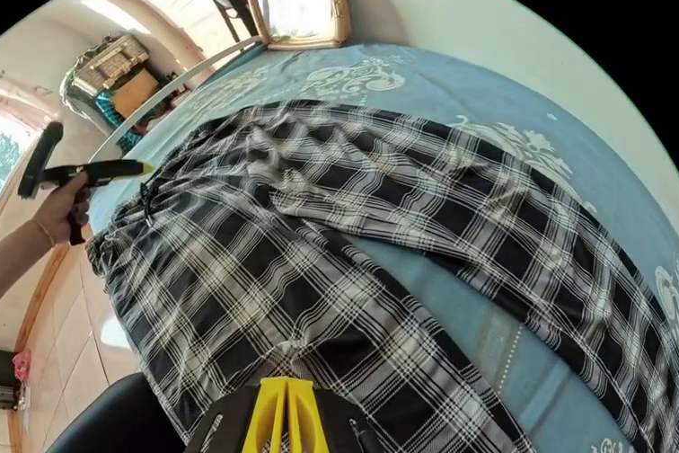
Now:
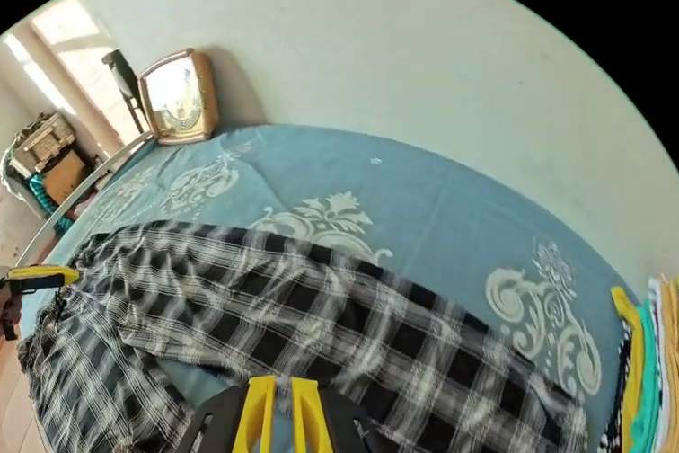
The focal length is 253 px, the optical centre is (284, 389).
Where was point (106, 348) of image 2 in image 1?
[245, 221]
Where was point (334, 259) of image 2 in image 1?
[557, 191]
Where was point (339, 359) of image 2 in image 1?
[579, 296]
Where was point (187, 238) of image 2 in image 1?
[360, 118]
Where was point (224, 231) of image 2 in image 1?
[417, 120]
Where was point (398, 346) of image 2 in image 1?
[616, 303]
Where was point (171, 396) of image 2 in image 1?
[384, 285]
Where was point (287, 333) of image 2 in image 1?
[531, 247]
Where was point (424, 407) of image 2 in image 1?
[635, 370]
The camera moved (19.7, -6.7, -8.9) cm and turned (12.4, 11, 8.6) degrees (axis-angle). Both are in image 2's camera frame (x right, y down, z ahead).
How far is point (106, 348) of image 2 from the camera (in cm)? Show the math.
Same point in image 1: (245, 221)
Lens distortion: too large to triangulate
Depth ≈ 39.9 cm
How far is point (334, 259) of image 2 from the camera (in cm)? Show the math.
Same point in image 1: (557, 191)
Lens distortion: too large to triangulate
Depth ≈ 33.4 cm
